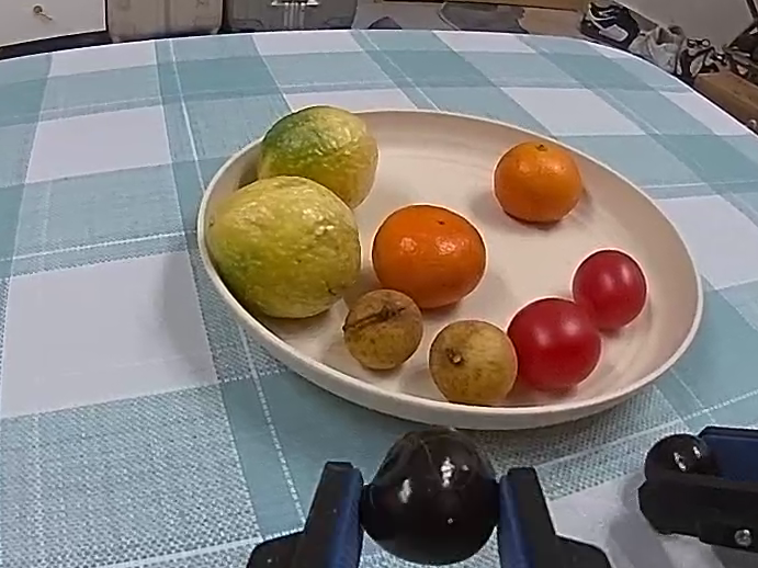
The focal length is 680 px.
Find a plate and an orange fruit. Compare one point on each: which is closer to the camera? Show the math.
Plate: pixel (438, 159), depth ≈ 41.1 cm
Orange fruit: pixel (426, 249), depth ≈ 28.9 cm
Compare the depths: 28.9 < 41.1
Closer to the camera: orange fruit
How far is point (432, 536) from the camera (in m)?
0.126
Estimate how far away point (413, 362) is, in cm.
28.3
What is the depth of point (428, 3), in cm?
257.2
